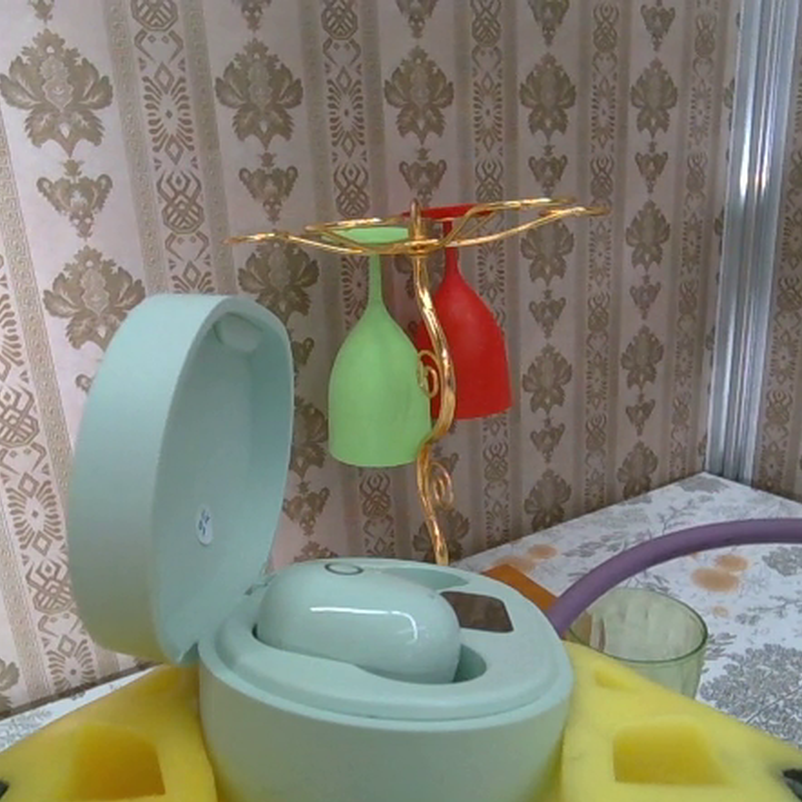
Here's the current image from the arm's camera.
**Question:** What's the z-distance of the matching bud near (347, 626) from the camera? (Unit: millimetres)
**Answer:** roughly 67 mm

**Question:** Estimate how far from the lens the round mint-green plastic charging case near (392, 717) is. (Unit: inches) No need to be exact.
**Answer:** roughly 2 in

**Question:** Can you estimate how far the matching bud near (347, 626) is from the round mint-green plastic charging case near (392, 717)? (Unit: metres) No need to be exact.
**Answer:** roughly 0.01 m

